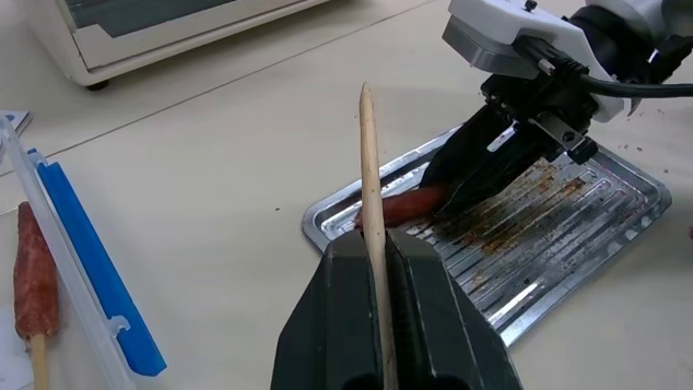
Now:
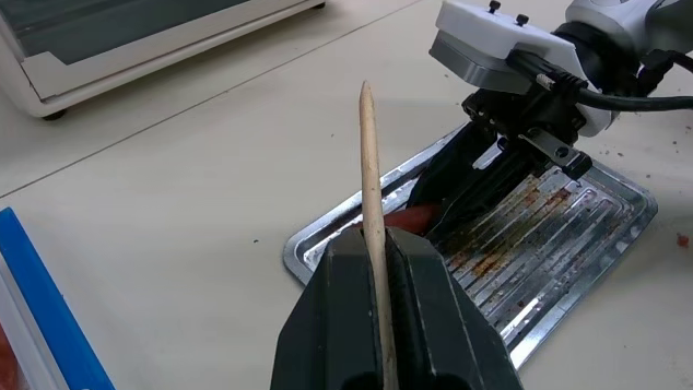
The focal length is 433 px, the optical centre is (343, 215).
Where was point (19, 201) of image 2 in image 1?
[64, 160]
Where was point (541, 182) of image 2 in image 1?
[557, 171]
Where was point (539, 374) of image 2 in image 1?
[539, 345]
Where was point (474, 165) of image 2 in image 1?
[488, 148]
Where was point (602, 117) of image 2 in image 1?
[614, 103]
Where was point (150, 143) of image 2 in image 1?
[184, 115]
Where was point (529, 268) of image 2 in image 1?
[538, 249]
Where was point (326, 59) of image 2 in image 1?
[355, 45]
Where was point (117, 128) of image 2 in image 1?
[155, 100]
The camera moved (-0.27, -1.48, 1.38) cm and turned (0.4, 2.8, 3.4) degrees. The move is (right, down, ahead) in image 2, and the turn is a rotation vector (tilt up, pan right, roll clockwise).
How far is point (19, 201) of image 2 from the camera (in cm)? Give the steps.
Match in image 1: (64, 160)
Lens distortion: small
Corrected for the turn = (64, 160) rotated by (-0.4, -2.8, -3.4) degrees = (30, 179)
Parallax in y = 179 - 201 = -22 px
Pixels from centre = 179 - 215 = -36 px
Depth = (focal length * move down - pixels from centre * move ahead) / parallax = (433 * (-1.48) - (-36) * 1.38) / (-22) = (-640.84 - (-49.68)) / (-22) = -591.16 / (-22) = 26.9 cm
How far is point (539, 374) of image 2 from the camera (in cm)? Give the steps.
Match in image 1: (539, 345)
Lens distortion: small
Corrected for the turn = (539, 345) rotated by (-0.4, -2.8, -3.4) degrees = (522, 335)
Parallax in y = 335 - 374 = -39 px
Pixels from centre = 335 - 215 = 120 px
Depth = (focal length * move down - pixels from centre * move ahead) / parallax = (433 * (-1.48) - 120 * 1.38) / (-39) = (-640.84 - 165.6) / (-39) = -806.44 / (-39) = 20.7 cm
